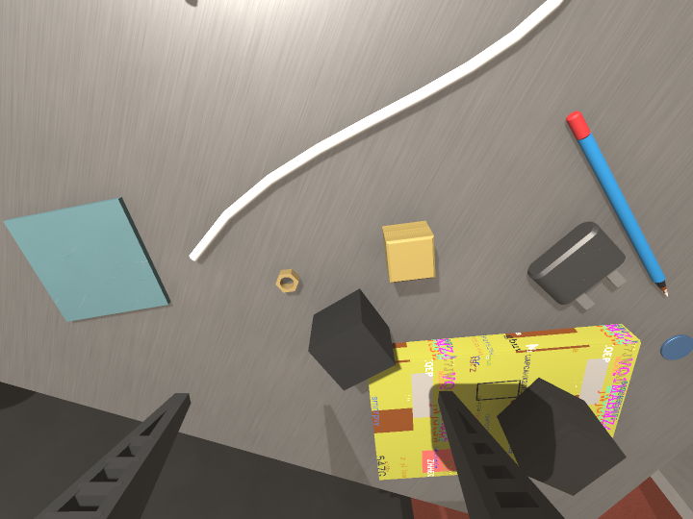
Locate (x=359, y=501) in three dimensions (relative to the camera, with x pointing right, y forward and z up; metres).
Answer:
(0.022, 0.622, -0.409)

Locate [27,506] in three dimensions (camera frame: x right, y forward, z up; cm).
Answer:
(-38.5, 44.4, -29.8)

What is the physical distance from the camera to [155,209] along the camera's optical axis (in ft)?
0.710

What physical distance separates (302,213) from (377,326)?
8.3 centimetres

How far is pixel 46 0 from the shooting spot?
0.172 metres

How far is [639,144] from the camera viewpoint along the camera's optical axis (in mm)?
200

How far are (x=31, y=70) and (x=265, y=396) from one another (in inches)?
9.53

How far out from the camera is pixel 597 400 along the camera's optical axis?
0.841 ft

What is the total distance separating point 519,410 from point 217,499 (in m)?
0.486

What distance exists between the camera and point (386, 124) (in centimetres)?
19.6

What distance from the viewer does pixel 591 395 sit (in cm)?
25.4

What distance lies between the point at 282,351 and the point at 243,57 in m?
0.184

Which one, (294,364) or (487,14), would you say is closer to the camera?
(487,14)

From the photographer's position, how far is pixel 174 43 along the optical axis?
7.08 inches

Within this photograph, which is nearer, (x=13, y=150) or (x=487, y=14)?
(x=487, y=14)

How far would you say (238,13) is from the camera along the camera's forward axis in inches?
6.87

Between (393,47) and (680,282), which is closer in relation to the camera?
(393,47)
